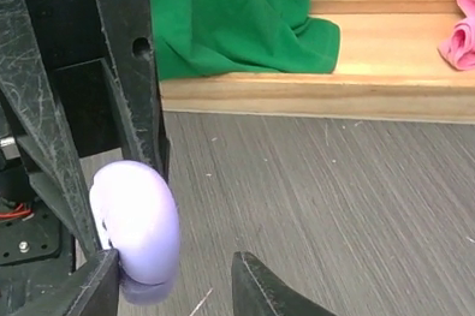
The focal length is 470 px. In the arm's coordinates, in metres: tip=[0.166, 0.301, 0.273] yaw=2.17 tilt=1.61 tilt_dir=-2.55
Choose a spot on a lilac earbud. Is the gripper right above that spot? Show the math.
Lilac earbud: pixel (131, 198)
Where the gripper would land: (175, 260)
Offset right in the picture ≈ -0.011 m
Offset up in the picture ≈ 0.012 m
Picture right, in the arm's axes = (cos(yaw), sin(yaw)) = (cos(2.17), sin(2.17)) = (-0.564, 0.826)
Picture up, in the arm's axes = (-sin(yaw), cos(yaw)) = (-0.826, -0.564)
Move = offset right · picture right + offset up · picture up = -0.011 · (-0.564, 0.826) + 0.012 · (-0.826, -0.564) = (-0.004, -0.016) m
Goal = tip + move = (0.166, 0.301) + (-0.004, -0.016) = (0.162, 0.285) m
Distance to move = √((-0.004)² + (-0.016)²) = 0.016 m
Lined up (within 0.02 m)? 0.016 < 0.02, so yes
